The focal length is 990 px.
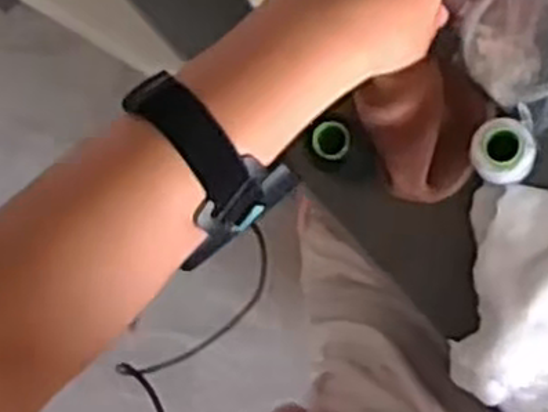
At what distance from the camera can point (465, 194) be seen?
52.5cm

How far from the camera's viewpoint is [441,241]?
523mm

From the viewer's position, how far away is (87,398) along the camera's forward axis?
50.13 inches

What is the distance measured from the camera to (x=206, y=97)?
0.394 metres

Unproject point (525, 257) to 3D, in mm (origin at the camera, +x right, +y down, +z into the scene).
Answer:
(130, 27, 505)

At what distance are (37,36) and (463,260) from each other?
86.3 centimetres

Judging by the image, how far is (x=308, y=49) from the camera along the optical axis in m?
0.412

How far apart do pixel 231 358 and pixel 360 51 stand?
0.910m

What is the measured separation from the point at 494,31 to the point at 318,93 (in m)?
0.143

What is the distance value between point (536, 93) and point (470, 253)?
0.090 m

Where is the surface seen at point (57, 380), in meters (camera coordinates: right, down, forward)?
(-0.077, 0.063, 0.364)

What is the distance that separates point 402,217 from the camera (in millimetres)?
527

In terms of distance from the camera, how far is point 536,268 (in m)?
0.503

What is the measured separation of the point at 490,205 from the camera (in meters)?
0.518

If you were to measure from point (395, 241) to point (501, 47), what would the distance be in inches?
4.55

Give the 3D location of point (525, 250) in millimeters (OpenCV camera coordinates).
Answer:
(130, 23, 506)

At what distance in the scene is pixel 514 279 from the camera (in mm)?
503
